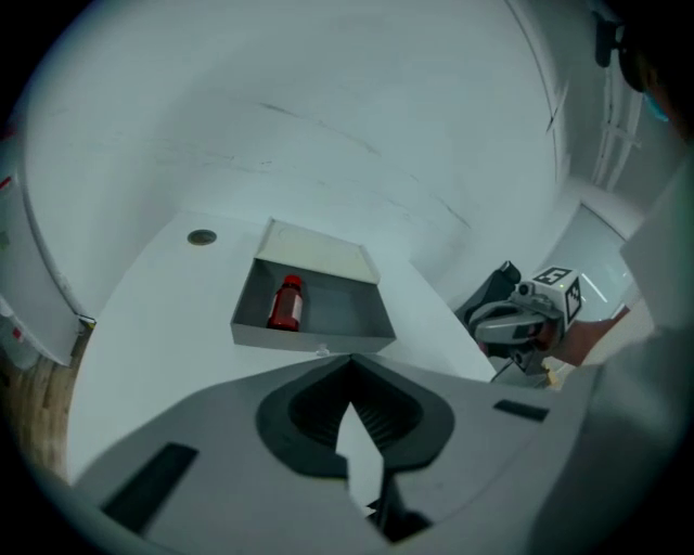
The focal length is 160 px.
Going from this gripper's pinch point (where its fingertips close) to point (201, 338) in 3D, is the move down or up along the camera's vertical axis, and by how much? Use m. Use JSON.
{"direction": "down", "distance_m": 0.028}

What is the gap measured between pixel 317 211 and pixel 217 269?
0.30 metres

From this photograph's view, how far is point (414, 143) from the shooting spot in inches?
14.90

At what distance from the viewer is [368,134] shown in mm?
338

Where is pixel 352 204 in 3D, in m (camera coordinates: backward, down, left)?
(-0.469, -0.219, -0.013)

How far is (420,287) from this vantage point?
1.913 ft

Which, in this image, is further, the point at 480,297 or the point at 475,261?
the point at 480,297

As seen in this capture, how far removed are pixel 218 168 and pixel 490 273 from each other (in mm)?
1914

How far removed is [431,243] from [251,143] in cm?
75.8

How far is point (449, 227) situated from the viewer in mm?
670

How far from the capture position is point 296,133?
29.5cm

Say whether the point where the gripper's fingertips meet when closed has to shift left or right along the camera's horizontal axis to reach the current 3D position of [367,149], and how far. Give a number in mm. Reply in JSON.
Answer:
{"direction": "right", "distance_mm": 40}

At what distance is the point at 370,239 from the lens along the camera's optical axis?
0.58 meters

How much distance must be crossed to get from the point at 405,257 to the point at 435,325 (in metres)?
0.37

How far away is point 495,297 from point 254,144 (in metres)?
1.97

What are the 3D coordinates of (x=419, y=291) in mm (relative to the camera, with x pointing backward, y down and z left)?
(-559, 52, -253)

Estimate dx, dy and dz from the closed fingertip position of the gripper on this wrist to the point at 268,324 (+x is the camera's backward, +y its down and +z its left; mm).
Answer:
(-91, 11, 115)

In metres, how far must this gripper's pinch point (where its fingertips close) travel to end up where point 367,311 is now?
0.21

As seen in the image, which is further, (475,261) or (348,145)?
(475,261)

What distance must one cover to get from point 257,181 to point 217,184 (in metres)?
0.10

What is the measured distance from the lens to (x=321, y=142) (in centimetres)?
32.5

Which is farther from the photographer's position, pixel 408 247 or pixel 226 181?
pixel 408 247

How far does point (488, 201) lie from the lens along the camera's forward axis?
62.3 centimetres

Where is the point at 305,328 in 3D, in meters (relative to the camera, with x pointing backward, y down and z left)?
(-0.246, 0.083, 0.068)

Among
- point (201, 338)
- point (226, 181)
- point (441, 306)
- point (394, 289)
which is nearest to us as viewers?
point (201, 338)

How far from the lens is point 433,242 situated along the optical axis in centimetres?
70.8

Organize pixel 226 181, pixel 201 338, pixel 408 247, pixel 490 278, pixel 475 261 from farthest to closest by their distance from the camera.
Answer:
pixel 490 278
pixel 475 261
pixel 408 247
pixel 226 181
pixel 201 338
